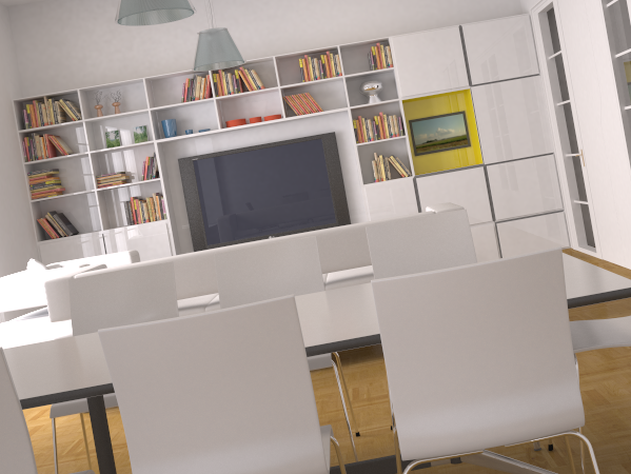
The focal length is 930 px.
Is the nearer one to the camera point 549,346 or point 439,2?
point 549,346

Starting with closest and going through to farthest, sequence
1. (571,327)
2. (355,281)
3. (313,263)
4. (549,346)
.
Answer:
(549,346), (571,327), (313,263), (355,281)

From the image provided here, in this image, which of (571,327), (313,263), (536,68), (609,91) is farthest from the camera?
(536,68)

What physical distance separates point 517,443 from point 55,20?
869 cm

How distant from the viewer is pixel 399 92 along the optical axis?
9.51 metres

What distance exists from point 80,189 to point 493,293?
8.29m

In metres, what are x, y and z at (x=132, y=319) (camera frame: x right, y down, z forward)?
(-0.82, 0.37, 4.33)

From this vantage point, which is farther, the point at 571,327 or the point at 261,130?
the point at 261,130

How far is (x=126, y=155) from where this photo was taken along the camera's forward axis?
995 cm

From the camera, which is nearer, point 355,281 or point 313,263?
point 313,263

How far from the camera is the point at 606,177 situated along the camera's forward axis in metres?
7.68

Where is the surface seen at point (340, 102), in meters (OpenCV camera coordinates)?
(0.27, -1.42, 9.82)

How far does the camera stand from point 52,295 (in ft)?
19.4

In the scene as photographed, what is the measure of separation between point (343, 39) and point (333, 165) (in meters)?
1.37

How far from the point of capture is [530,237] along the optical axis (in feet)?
31.3

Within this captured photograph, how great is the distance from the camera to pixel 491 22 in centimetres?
940

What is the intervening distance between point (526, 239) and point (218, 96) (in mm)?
3501

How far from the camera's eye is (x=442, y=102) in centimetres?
978

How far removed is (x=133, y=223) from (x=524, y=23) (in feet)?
14.8

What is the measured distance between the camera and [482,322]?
229 cm

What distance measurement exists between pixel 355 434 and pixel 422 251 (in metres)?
0.89

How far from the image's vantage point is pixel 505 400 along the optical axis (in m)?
2.33

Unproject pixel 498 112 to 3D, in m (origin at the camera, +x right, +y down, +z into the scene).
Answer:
(1.89, -1.28, 9.47)
